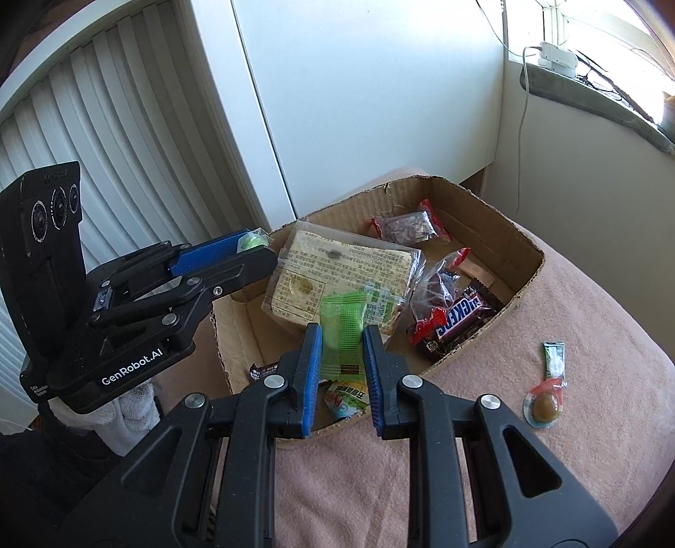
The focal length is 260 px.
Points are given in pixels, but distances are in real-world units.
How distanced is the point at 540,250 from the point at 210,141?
42.4 centimetres

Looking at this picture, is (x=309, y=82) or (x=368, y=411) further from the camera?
(x=309, y=82)

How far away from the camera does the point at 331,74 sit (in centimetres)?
24.6

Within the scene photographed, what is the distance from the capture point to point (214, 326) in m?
0.170

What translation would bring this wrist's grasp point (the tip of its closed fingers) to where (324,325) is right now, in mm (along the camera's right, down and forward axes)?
(-8, -7, -3)

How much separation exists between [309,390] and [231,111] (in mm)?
249

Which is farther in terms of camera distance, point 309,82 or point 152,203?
point 152,203

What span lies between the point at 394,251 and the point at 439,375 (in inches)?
4.18

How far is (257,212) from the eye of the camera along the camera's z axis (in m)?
0.306

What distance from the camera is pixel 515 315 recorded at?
20.1 centimetres

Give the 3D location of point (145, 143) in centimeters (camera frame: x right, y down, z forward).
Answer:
(-27.0, -17.1, 25.9)

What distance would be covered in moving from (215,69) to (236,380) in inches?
10.35

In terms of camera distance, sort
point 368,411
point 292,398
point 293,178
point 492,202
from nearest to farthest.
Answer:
point 292,398 < point 368,411 < point 293,178 < point 492,202

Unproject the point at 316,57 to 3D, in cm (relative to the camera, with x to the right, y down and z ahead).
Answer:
(-2.5, -23.3, 22.2)

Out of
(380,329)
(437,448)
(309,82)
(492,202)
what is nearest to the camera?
(437,448)

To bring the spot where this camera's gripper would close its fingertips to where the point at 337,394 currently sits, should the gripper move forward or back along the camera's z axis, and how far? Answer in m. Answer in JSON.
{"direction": "forward", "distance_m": 0.036}

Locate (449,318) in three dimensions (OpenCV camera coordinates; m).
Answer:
(0.088, 0.041, 0.189)

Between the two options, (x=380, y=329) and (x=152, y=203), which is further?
(x=152, y=203)

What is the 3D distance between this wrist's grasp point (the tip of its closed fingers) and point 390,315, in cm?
6.1

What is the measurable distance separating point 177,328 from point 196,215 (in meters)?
0.353

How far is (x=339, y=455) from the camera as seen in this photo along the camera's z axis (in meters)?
0.153

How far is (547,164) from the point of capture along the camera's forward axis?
45.3 cm

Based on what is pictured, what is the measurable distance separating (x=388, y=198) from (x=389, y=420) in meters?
0.239

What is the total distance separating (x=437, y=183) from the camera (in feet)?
0.863

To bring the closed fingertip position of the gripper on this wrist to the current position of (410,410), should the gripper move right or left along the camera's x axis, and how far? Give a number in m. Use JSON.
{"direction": "right", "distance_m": 0.021}

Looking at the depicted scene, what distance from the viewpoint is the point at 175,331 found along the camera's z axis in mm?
84

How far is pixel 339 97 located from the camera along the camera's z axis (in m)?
0.272
